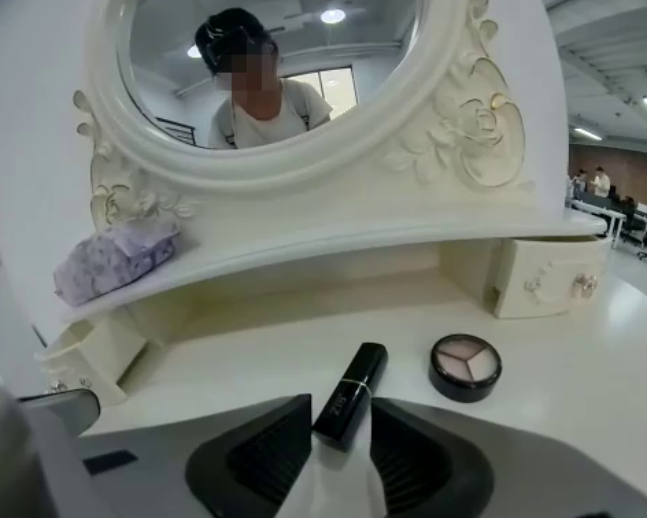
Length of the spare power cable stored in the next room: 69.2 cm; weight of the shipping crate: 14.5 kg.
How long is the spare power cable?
The spare power cable is 69.2 cm long.
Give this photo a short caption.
Gripper at a cream vanity table
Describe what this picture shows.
A gripper with black fingers is at a black cosmetic tube on a cream dressing table, with a round makeup compact nearby and a person reflected in the ornate mirror.
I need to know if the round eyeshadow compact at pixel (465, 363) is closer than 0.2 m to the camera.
yes
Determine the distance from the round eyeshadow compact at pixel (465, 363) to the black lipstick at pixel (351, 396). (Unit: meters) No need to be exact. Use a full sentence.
The estimated distance from the black lipstick at pixel (351, 396) to the round eyeshadow compact at pixel (465, 363) is 0.08 m.
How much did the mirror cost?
The photo can't tell that.
